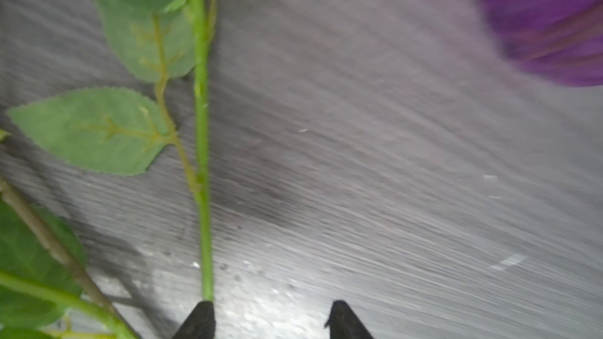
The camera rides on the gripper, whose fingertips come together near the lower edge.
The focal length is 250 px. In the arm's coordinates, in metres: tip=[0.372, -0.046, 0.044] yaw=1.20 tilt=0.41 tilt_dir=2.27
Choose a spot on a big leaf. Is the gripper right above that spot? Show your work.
Big leaf: at (101, 127)
Going straight down, the gripper lands at: (255, 277)
Offset right in the picture ≈ -0.062 m
Offset up in the picture ≈ 0.069 m
Picture right, in the arm's axes = (cos(yaw), sin(yaw)) = (cos(1.20), sin(1.20)) = (0.362, 0.932)
Picture up, in the arm's axes = (-sin(yaw), cos(yaw)) = (-0.932, 0.362)
Move = offset right × picture right + offset up × picture up = -0.062 × (0.362, 0.932) + 0.069 × (-0.932, 0.362) = (-0.087, -0.033) m
New position = tip + move = (0.372, -0.046) + (-0.087, -0.033) = (0.285, -0.079) m
Distance to move = √((-0.087)² + (-0.033)²) = 0.093 m
Lined up (within 0.02 m)? 0.093 ≥ 0.02, so no
